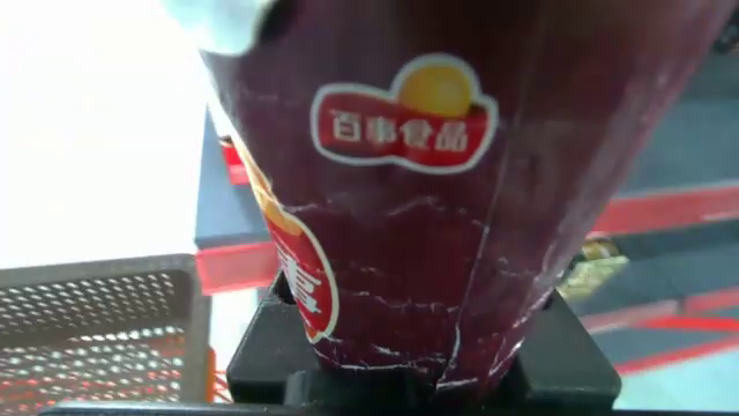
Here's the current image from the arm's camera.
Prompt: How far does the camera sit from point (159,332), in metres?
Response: Point (159,332) sits about 0.390 m away.

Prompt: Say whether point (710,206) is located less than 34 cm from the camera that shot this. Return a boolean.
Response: False

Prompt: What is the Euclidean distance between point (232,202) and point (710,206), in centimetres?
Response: Close to 53.9 cm.

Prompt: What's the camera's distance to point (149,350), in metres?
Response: Somewhere near 0.379 m.

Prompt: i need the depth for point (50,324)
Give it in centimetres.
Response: Point (50,324) sits about 35.8 cm away.

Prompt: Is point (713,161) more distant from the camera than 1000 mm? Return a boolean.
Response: False

